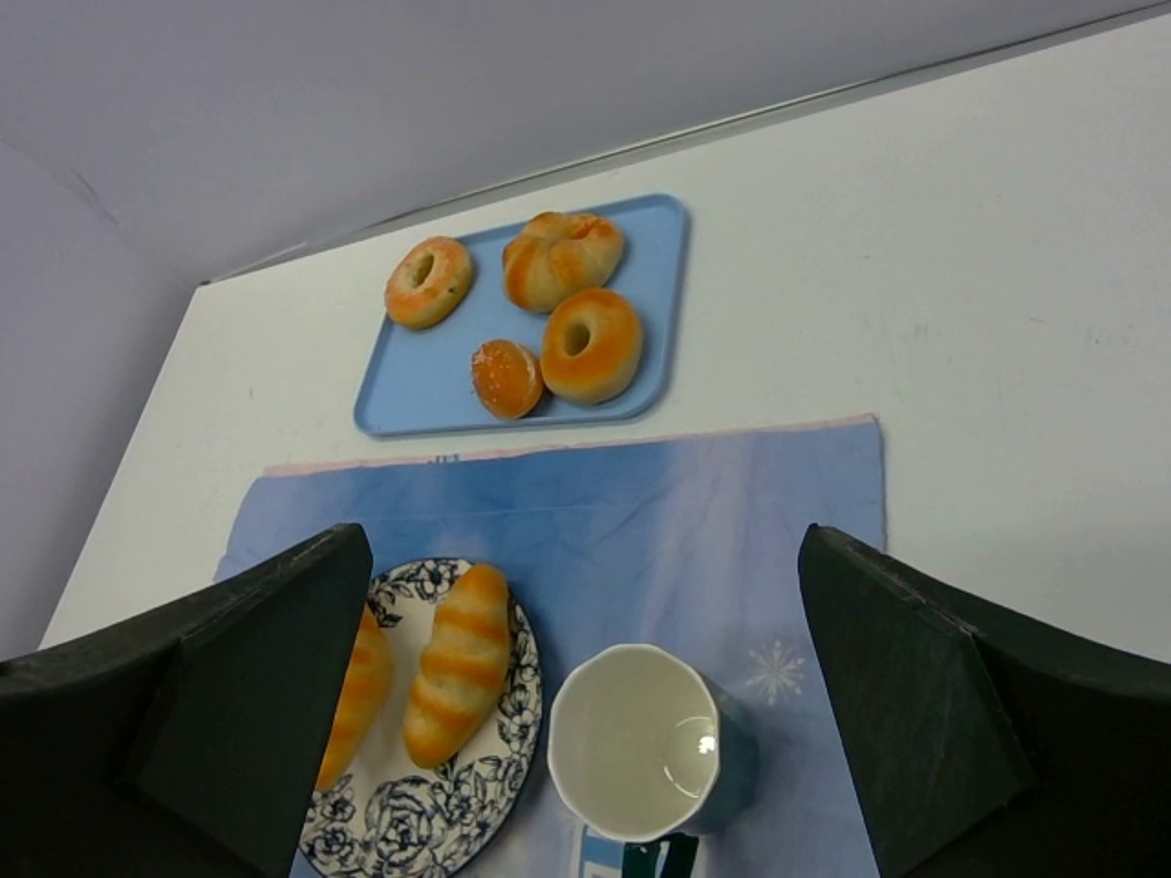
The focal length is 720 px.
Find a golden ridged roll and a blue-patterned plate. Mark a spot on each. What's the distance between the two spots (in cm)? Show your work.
Golden ridged roll: at (461, 675), depth ≈ 44.6 cm
Blue-patterned plate: at (396, 818), depth ≈ 46.2 cm
Gap across the image ≈ 10.9 cm
Depth gap = 46.2 − 44.6 = 1.6 cm
Total distance = √(gap across the image² + depth gap²) = √(10.9² + 1.6²) = 11.0 cm
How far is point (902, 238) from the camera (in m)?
0.51
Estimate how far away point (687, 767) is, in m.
0.38
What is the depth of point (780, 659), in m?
0.41
